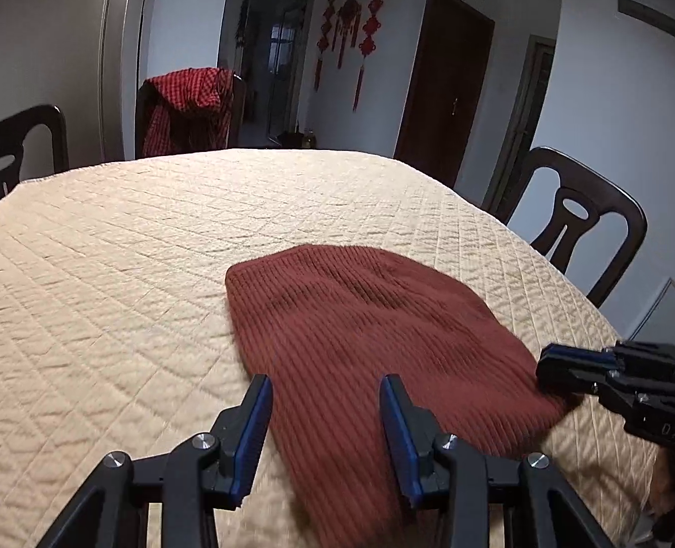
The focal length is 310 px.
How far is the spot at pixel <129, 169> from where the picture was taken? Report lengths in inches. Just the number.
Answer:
17.2
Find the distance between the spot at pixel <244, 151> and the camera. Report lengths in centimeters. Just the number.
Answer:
56.0
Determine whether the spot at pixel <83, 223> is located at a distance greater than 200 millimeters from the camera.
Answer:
Yes
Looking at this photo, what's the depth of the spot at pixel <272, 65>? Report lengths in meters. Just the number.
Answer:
3.165
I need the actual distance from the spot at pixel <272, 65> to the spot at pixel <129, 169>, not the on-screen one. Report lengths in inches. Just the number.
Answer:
144.3
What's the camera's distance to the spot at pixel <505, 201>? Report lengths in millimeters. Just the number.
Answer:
747
